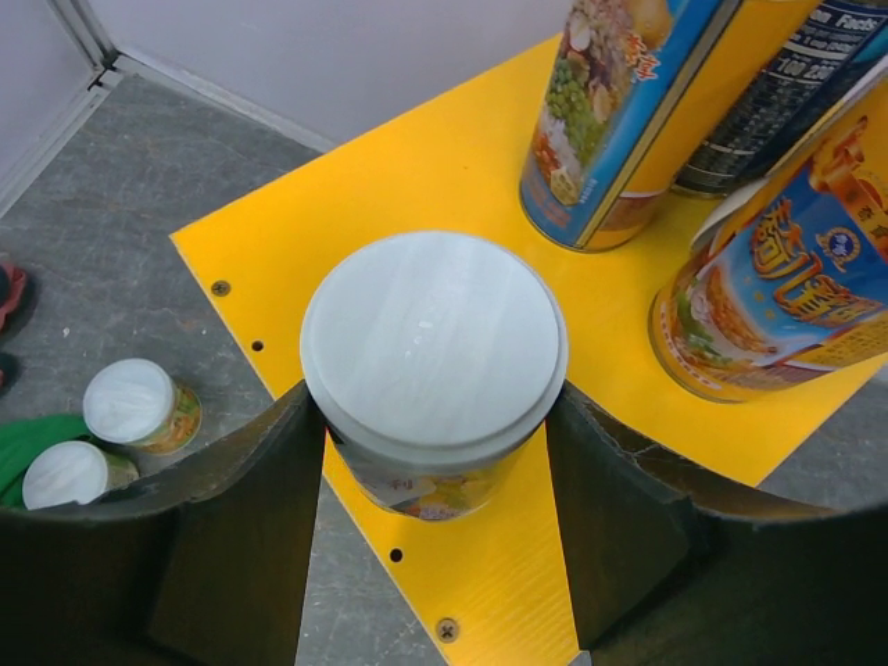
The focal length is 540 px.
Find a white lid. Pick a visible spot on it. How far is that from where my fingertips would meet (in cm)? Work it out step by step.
Where the fingertips would meet: pixel (437, 395), depth ≈ 14.9 cm
White lid: pixel (433, 346), depth ≈ 12.5 cm
Ahead = object depth − fingertip depth = 12.5 − 14.9 = -2.4 cm
Right of the fingertips ≈ -0.1 cm
Down from the fingertips ≈ -1.4 cm
Distance = √(ahead² + right² + down²) = √((-2.4)² + (-0.1)² + (-1.4)²) = 2.8 cm
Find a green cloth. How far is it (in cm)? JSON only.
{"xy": [25, 440], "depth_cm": 49.4}
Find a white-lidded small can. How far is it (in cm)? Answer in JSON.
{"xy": [72, 472], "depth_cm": 45.9}
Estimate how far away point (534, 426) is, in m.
0.123
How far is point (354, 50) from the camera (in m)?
0.533
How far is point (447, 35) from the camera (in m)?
0.469
